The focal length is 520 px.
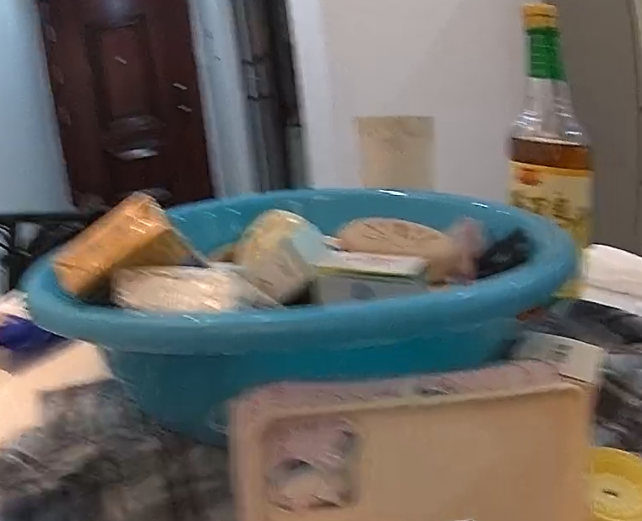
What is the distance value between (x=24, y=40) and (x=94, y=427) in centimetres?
347.3

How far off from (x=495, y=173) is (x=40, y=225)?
156.6 centimetres

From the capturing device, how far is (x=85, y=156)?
376.0 cm

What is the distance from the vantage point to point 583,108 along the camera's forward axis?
1.702 metres

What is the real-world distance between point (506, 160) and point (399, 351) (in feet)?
5.922

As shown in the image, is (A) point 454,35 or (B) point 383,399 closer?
(B) point 383,399

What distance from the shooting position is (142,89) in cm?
378.2

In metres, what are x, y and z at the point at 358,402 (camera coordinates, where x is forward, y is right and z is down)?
(0.194, 0.015, 0.054)

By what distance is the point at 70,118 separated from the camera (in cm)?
364.1

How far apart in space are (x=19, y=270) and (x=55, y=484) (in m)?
0.615

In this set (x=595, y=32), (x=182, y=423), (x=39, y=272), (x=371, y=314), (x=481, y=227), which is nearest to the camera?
(x=371, y=314)

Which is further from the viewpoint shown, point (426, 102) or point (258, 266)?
point (426, 102)

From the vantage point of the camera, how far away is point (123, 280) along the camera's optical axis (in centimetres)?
21.2

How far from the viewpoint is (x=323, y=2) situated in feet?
4.971

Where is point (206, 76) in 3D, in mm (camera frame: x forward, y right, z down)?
(3855, -826, -1479)

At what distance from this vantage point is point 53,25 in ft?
11.179

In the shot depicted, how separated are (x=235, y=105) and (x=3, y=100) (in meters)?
1.482

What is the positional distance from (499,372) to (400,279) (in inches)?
2.58

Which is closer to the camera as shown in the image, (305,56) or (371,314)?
(371,314)

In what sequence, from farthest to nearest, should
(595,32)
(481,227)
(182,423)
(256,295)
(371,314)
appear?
(595,32) > (481,227) > (182,423) > (256,295) > (371,314)

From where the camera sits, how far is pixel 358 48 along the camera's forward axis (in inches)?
62.37

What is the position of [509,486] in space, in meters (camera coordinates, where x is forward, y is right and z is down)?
(0.190, 0.082, 0.087)

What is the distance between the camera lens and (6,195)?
2.045 metres
